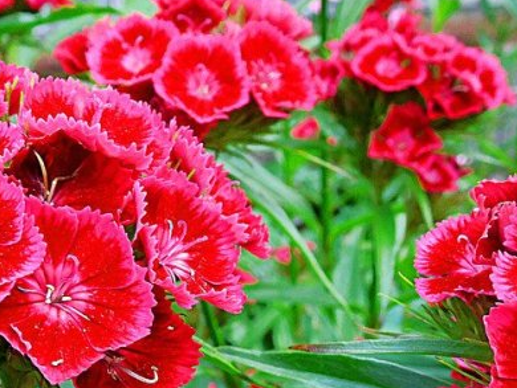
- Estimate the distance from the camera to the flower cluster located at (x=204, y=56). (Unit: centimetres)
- 28.8 centimetres, roughly.
